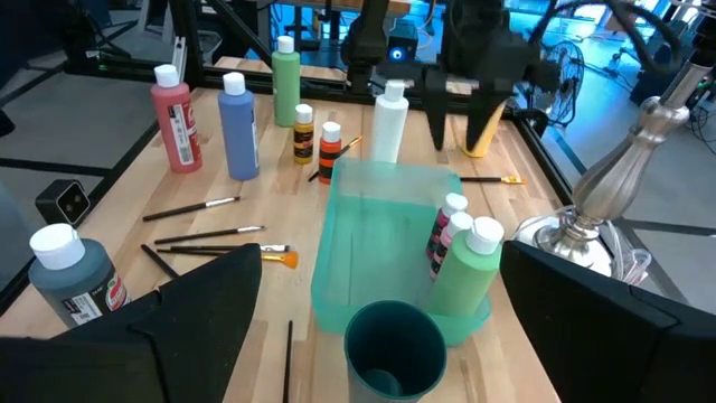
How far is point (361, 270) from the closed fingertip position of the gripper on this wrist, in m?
0.369

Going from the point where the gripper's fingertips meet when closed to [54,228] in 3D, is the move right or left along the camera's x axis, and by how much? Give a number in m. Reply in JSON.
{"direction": "left", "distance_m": 0.232}

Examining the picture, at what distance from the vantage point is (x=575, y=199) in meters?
0.440

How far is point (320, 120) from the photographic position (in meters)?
0.750

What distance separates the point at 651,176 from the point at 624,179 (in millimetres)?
2612

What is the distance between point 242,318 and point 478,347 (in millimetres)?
383

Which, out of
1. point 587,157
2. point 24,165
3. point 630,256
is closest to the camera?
point 630,256

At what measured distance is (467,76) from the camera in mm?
370

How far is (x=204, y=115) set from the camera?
0.712m

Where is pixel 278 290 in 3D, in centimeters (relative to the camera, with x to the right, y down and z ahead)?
(-9.3, 11.0, 43.4)

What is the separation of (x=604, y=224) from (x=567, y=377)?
1.539 ft

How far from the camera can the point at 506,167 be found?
0.689m

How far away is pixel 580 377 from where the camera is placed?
7.6 cm

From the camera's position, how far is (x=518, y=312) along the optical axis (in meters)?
0.098

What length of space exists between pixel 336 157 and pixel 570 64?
254.6cm

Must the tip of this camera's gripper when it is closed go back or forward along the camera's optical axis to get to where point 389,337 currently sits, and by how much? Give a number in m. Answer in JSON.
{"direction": "forward", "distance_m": 0.228}

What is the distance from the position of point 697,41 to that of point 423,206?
14.16 inches

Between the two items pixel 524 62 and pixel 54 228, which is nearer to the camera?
pixel 54 228

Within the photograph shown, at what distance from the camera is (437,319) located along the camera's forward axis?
35.8 centimetres

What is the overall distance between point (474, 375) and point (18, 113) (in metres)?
2.894

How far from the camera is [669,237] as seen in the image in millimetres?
1930

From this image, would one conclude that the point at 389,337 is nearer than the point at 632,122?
Yes

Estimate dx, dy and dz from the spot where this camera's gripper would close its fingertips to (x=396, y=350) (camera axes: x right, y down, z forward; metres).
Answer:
(0.029, 0.128, 0.238)

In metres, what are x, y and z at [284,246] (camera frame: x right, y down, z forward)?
(-0.094, 0.064, 0.481)

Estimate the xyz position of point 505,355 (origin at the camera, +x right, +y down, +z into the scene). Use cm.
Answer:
(16.8, 17.6, 40.3)

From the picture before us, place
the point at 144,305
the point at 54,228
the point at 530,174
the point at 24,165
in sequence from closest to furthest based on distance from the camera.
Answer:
the point at 144,305 → the point at 54,228 → the point at 530,174 → the point at 24,165
